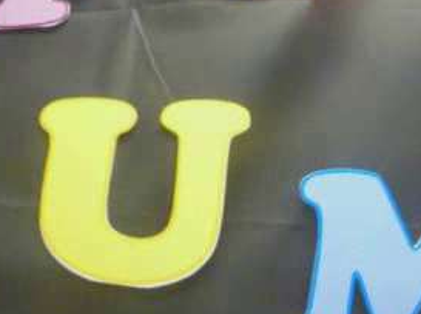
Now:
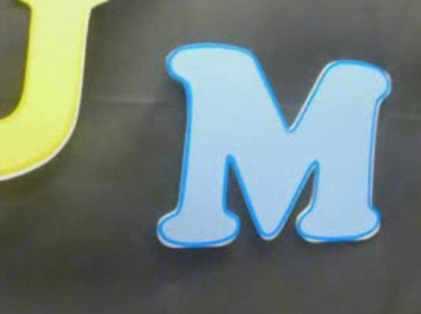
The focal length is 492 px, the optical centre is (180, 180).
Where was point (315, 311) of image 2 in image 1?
out of view
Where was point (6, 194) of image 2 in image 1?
[157, 295]
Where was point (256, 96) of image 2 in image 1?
[383, 217]
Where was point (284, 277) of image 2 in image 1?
out of view
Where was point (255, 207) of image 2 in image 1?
out of view
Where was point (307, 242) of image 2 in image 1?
out of view
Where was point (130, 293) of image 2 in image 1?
out of view
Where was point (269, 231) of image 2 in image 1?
out of view
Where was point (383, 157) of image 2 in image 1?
out of view
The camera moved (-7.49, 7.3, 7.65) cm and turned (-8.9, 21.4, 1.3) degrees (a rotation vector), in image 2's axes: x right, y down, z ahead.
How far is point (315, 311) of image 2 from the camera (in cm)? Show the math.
Match in image 1: out of view, so can't triangulate
Depth ≈ 71.4 cm
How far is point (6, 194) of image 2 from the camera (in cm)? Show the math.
Match in image 1: (157, 295)
Lens distortion: too large to triangulate
Depth ≈ 62.5 cm
